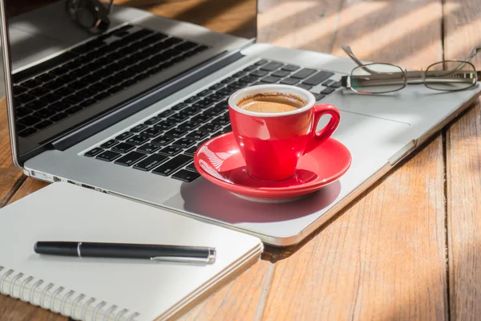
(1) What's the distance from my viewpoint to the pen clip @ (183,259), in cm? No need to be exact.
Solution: It's 71 centimetres away.
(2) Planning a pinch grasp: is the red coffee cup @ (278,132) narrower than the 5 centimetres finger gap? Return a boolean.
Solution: False
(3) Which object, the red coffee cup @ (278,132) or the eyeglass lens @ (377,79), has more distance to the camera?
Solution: Looks like the eyeglass lens.
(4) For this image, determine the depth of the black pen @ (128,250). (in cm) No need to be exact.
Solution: Close to 71 centimetres.
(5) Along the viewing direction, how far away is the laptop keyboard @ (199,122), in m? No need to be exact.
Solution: About 0.93 metres.
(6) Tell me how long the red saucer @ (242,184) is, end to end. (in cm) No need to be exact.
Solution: 12 centimetres or so.
